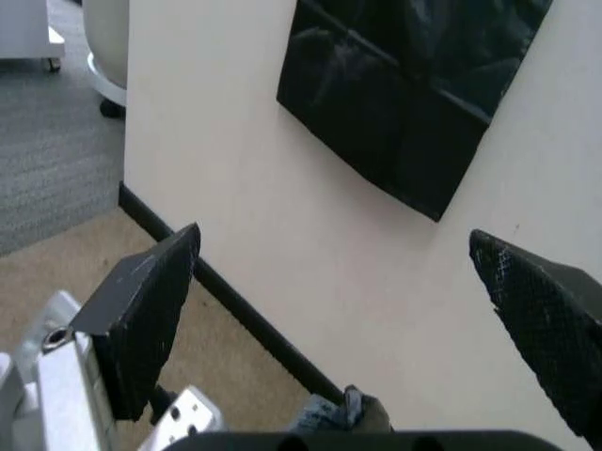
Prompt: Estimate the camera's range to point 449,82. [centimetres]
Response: 37

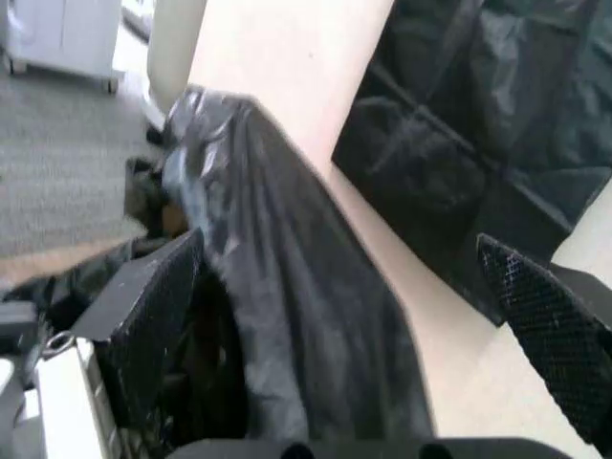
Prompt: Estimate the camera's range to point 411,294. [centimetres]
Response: 47

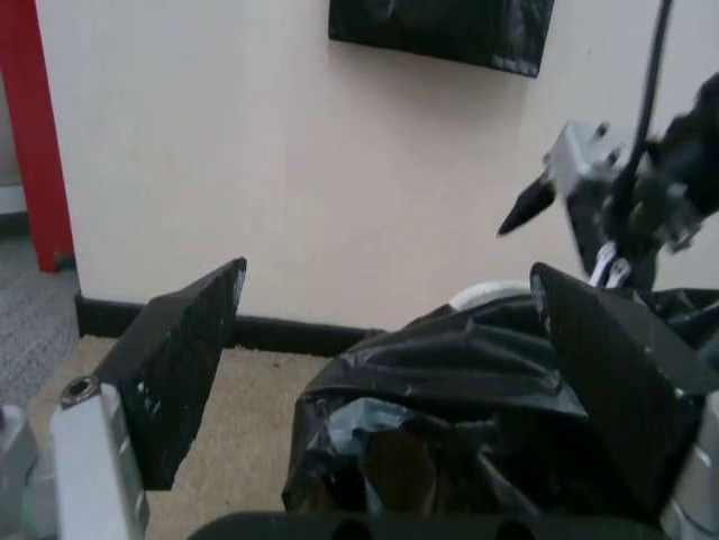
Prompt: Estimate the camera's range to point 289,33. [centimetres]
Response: 51

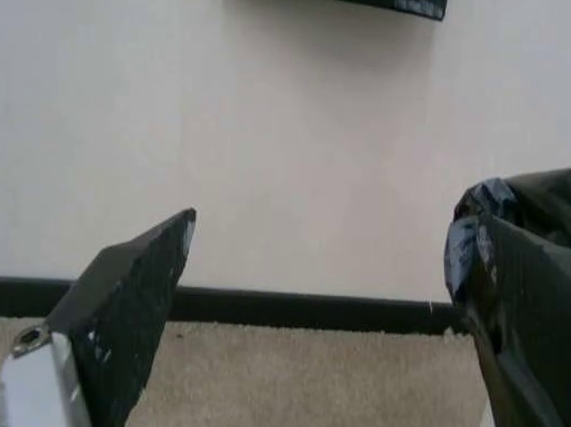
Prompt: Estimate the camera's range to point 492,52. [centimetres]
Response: 53

